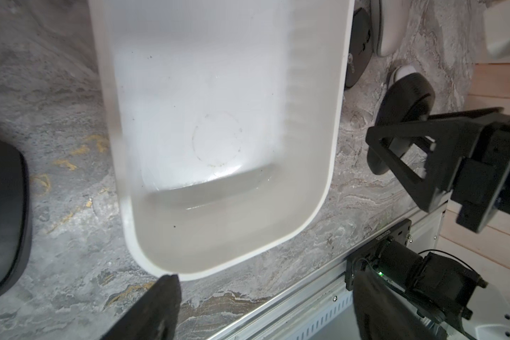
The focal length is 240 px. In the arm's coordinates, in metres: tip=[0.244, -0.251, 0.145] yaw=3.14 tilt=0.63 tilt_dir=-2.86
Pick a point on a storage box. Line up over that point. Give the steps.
Storage box: at (308, 77)
Where the gripper would land: (177, 172)
Offset right in the image ≈ 0.113 m
Offset up in the image ≈ 0.069 m
Image right, in the arm's axes = (cos(yaw), sin(yaw)) = (cos(3.14), sin(3.14)) = (-1.000, 0.002)
Image up, in the arm's axes = (-sin(yaw), cos(yaw)) = (-0.002, -1.000)
Move = offset right * image right + offset up * image up = 0.113 * (-1.000, 0.002) + 0.069 * (-0.002, -1.000) = (-0.113, -0.069) m
Target = tip + move = (0.244, -0.251) + (-0.113, -0.069) = (0.131, -0.320) m
Length of the move = sqrt((-0.113)^2 + (-0.069)^2) = 0.132 m
Lined up before moving (within 0.02 m)? 0.132 >= 0.02, so no
